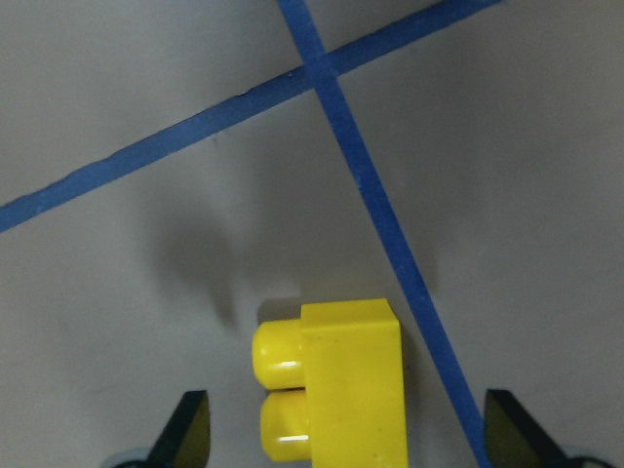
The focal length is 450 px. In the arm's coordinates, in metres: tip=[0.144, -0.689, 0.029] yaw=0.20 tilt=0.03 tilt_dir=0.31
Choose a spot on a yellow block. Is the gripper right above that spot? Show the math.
Yellow block: pixel (341, 380)
Going straight down, the gripper lands at: (347, 386)
Gap right in the picture ~ -0.003 m
Gap up in the picture ~ 0.003 m
Picture right, in the arm's axes = (cos(yaw), sin(yaw)) = (cos(0.20), sin(0.20)) = (0.980, 0.199)
Picture up, in the arm's axes = (-sin(yaw), cos(yaw)) = (-0.199, 0.980)
Move = gap right * picture right + gap up * picture up = -0.003 * (0.980, 0.199) + 0.003 * (-0.199, 0.980) = (-0.004, 0.002) m
Target = tip + move = (0.144, -0.689) + (-0.004, 0.002) = (0.140, -0.687) m
Distance to move = sqrt((-0.004)**2 + 0.002**2) = 0.004 m
Lined up (within 0.02 m)? 0.004 < 0.02, so yes
